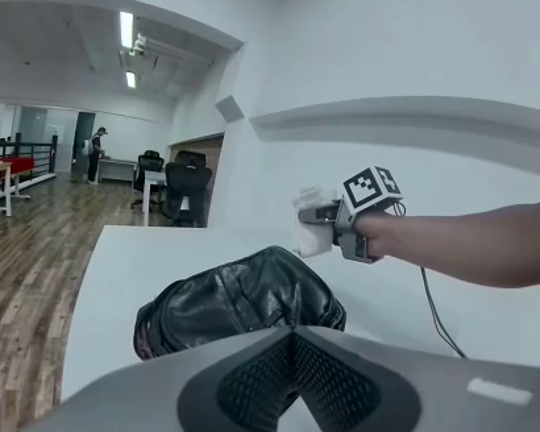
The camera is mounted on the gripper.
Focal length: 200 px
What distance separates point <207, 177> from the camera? 2.28 metres
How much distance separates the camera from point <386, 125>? 0.81 metres
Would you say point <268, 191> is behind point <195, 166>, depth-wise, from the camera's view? No
